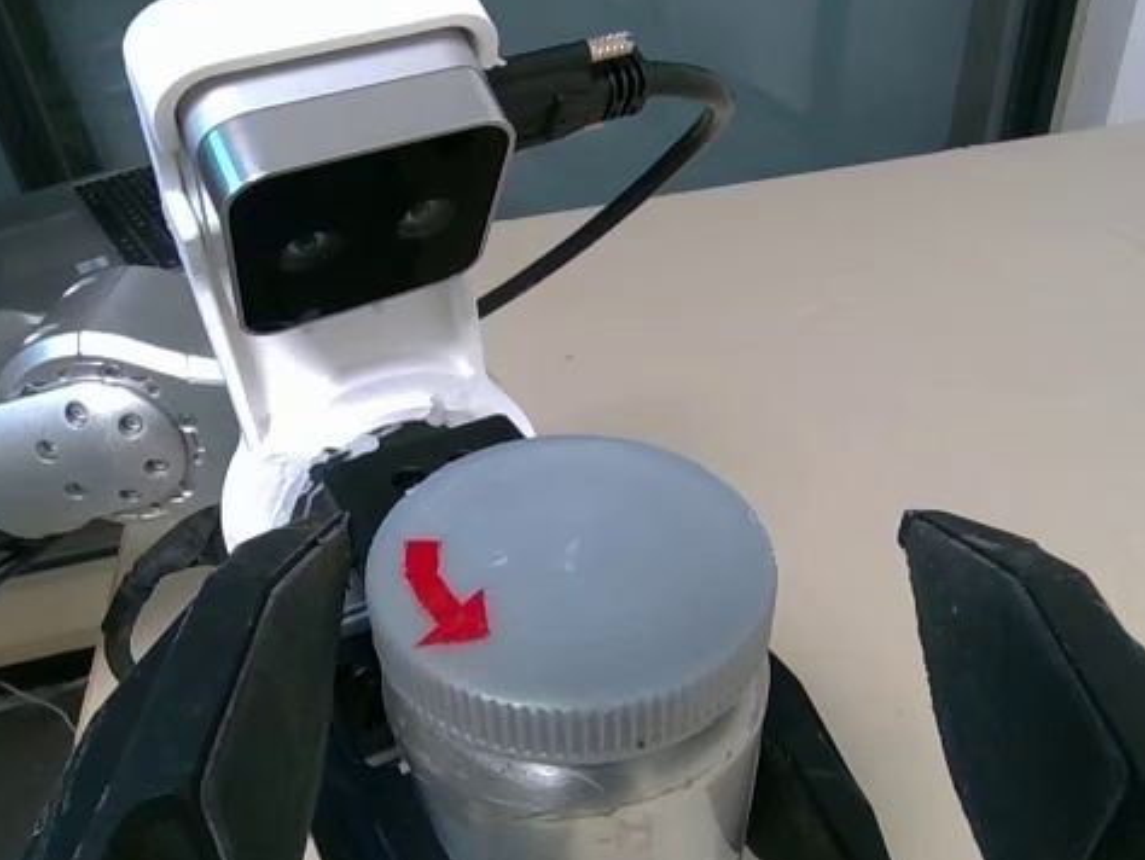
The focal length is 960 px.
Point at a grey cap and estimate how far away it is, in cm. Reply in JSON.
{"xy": [573, 588], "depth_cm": 11.5}
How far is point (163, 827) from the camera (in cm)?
7.6
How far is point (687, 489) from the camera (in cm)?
12.7
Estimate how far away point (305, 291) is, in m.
0.156
